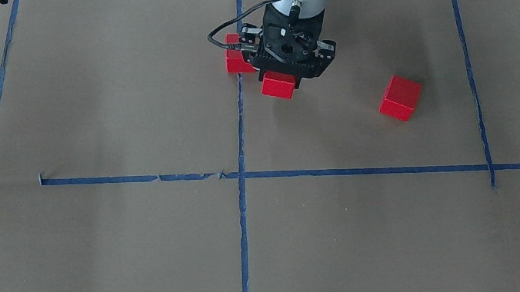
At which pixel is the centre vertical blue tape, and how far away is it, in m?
(245, 274), 0.776 m
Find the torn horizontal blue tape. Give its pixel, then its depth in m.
(99, 180), 0.820 m
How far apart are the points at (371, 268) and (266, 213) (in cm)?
17.6
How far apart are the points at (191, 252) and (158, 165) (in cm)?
14.9
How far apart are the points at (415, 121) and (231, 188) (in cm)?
32.5
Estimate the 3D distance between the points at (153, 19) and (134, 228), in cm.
37.2
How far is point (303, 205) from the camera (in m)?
0.819
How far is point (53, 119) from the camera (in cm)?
85.9
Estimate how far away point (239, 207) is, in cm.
81.5
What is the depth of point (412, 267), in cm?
78.7
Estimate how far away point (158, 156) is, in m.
0.843
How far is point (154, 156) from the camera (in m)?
0.843
